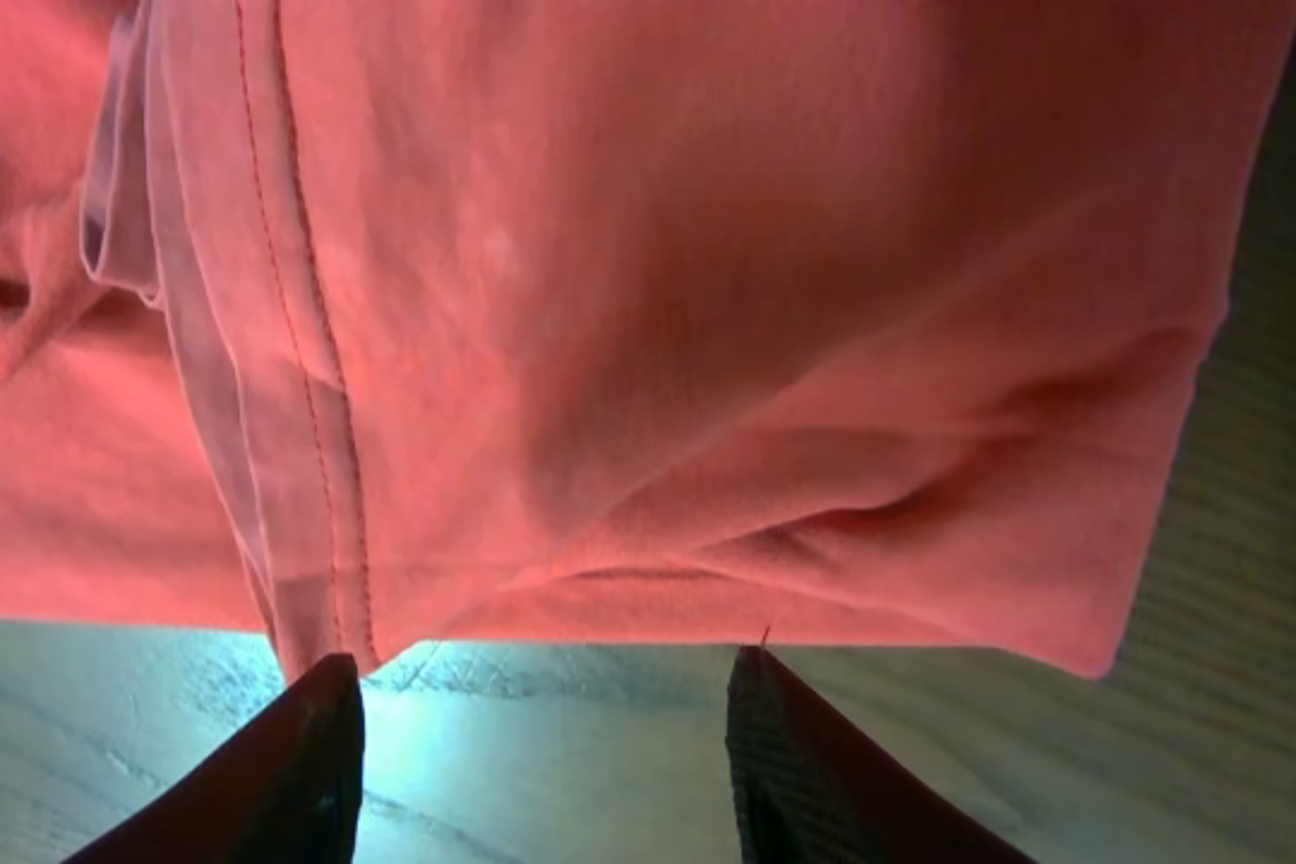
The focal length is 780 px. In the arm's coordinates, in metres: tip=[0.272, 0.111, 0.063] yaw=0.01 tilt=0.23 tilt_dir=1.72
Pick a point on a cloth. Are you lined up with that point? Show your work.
Cloth: at (694, 310)
Going straight down, the gripper lands at: (550, 549)
Error right in the image: about 0.025 m
Error up in the image: about 0.047 m
Image right, in the arm's axes = (cos(yaw), sin(yaw)) = (cos(0.01), sin(0.01)) = (1.000, 0.010)
Image up, in the arm's axes = (-sin(yaw), cos(yaw)) = (-0.010, 1.000)
Move = error right * image right + error up * image up = 0.025 * (1.000, 0.010) + 0.047 * (-0.010, 1.000) = (0.025, 0.047) m
Goal = tip + move = (0.272, 0.111) + (0.025, 0.047) = (0.297, 0.158) m
Distance to move = sqrt(0.025^2 + 0.047^2) = 0.053 m
Lined up (within 0.02 m)? 0.053 >= 0.02, so no
